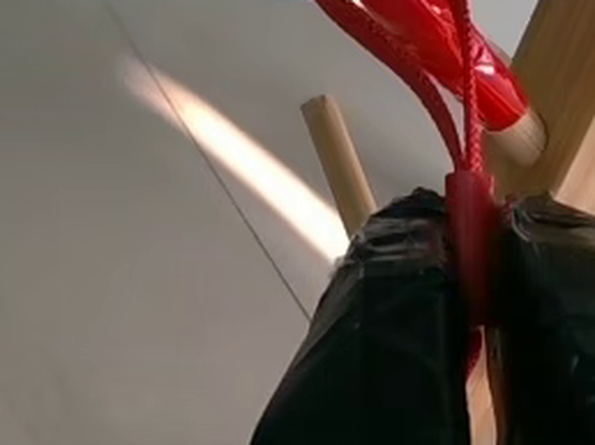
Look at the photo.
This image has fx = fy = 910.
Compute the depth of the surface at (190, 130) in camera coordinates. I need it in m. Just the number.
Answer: 0.489
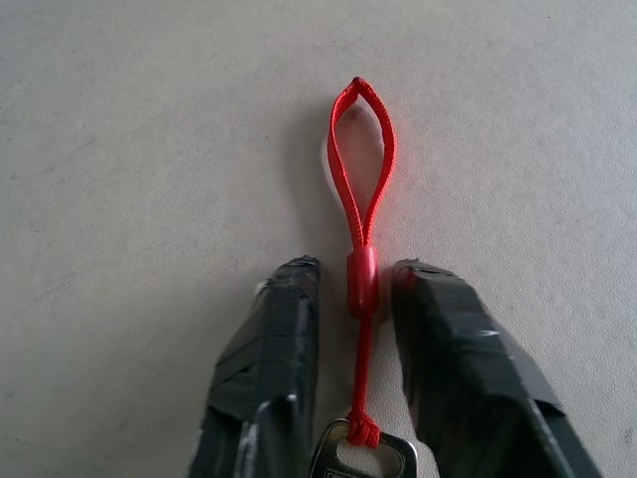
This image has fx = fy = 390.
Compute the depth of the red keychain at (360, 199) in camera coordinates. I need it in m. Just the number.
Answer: 0.112
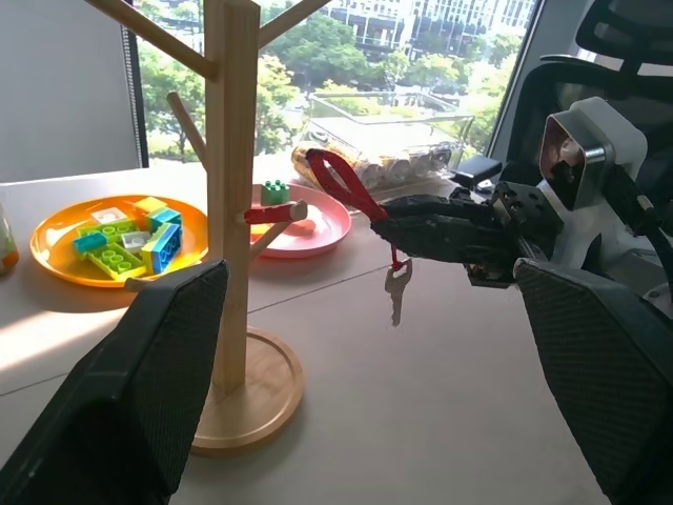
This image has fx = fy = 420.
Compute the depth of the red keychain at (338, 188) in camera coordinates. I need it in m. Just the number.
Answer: 0.209
